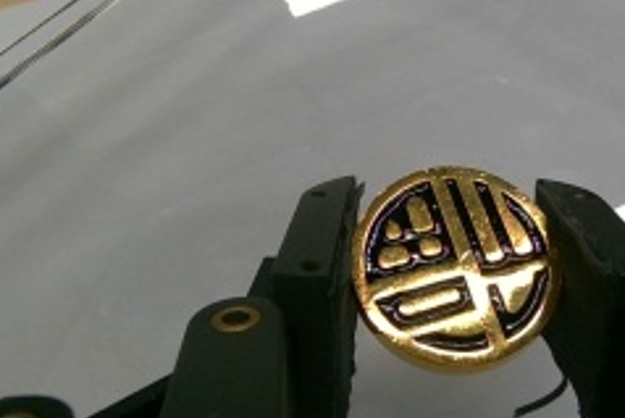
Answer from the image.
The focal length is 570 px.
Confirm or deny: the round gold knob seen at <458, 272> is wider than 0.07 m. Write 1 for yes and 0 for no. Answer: 0
